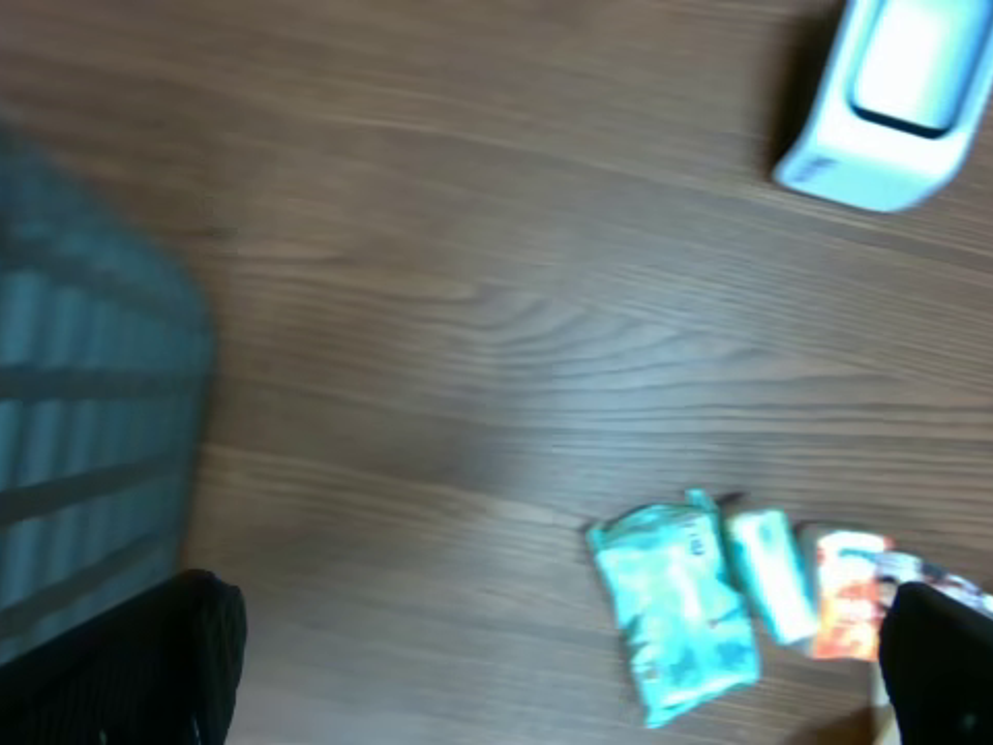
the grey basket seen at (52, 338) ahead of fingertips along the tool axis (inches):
4.4
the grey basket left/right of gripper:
left
